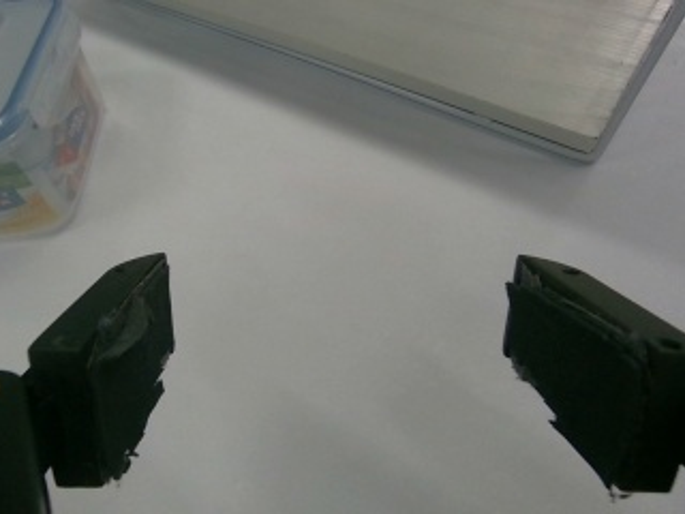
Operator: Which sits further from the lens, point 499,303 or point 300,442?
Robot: point 499,303
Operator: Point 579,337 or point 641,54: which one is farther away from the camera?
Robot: point 641,54
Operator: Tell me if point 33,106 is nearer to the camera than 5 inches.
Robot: No.
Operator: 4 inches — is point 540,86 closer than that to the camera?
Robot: No.
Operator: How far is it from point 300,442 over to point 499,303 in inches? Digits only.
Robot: 4.0
